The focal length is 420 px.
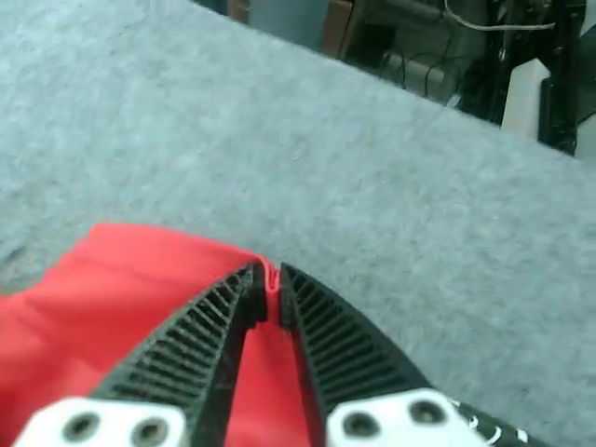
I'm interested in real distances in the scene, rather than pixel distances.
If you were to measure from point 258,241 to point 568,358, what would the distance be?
192mm

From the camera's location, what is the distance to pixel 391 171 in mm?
273

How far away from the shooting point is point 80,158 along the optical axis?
255mm

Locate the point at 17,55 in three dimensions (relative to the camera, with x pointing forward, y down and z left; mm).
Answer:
(274, -105, 178)

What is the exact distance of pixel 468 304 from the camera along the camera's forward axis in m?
0.250

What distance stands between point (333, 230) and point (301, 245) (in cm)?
2.2

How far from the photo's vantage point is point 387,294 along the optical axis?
246 millimetres

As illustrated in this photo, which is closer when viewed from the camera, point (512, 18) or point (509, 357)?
point (509, 357)

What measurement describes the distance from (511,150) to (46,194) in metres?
0.296

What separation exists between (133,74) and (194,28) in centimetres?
5.5

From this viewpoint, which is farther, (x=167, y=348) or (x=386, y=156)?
(x=386, y=156)

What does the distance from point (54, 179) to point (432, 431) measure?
0.249 meters

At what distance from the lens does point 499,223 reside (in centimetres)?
26.9

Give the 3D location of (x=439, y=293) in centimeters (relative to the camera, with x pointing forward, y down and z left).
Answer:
(25.0, 4.5, -8.6)

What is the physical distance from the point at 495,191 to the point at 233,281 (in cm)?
21.3

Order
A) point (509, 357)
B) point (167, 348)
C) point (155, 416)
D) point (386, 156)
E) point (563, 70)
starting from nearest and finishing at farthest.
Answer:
point (155, 416) → point (167, 348) → point (509, 357) → point (386, 156) → point (563, 70)

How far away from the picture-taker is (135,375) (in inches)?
3.48

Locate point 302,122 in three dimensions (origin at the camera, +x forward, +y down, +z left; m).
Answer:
(0.279, -0.063, -0.006)

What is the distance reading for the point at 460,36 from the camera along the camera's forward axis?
1499 mm

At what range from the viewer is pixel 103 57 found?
10.99 inches

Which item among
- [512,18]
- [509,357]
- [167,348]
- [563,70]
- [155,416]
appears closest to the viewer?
[155,416]

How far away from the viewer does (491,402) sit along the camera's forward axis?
0.233m

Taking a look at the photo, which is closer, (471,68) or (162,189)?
(162,189)
